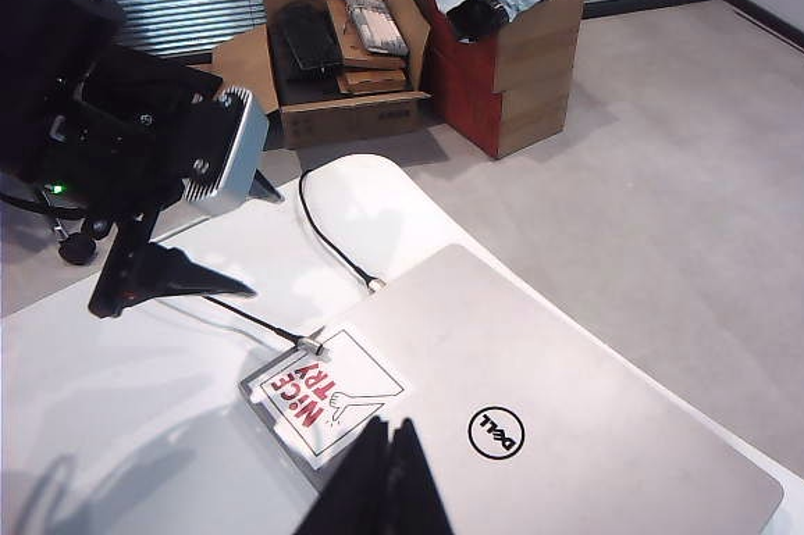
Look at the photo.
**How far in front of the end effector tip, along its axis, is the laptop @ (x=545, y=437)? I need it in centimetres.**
Roughly 23.3 centimetres ahead of the tips.

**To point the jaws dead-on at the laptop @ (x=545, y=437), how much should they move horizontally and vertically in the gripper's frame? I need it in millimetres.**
It's 69 millimetres to the right and 295 millimetres down in the gripper's frame.

